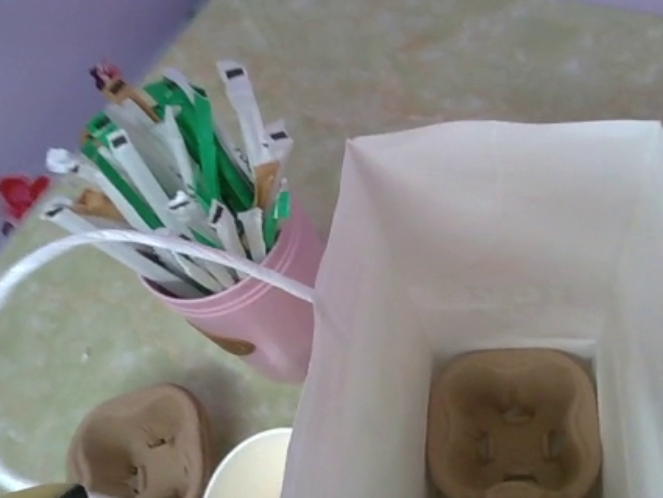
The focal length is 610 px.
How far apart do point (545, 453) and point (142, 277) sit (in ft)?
0.917

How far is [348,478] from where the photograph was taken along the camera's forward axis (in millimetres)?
230

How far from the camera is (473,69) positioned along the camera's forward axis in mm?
589

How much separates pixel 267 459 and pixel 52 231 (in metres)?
0.424

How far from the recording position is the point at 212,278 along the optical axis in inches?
13.34

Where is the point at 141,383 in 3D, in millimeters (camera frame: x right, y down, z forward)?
(-162, 115, 529)

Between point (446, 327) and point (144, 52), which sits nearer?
point (446, 327)

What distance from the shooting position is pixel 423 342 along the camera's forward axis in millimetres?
381

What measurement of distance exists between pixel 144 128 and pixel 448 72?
0.336m

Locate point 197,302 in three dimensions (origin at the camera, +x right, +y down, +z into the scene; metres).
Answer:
(-0.077, 0.031, 0.358)

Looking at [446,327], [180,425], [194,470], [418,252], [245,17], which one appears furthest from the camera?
[245,17]

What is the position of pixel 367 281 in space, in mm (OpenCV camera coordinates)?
(15, 14, 254)

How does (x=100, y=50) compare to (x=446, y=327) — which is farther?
(x=100, y=50)

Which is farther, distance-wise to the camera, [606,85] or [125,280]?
[125,280]

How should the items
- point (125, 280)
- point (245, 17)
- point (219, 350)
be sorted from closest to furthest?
point (219, 350)
point (125, 280)
point (245, 17)

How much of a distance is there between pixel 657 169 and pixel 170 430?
392mm

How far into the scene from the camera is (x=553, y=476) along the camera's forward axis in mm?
374

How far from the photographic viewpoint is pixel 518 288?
317mm

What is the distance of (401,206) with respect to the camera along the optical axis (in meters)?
0.255

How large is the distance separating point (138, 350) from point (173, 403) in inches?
4.51

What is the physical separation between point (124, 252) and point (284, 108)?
321 mm

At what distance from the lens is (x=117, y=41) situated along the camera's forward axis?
774 mm

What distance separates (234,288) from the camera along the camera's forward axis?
354mm
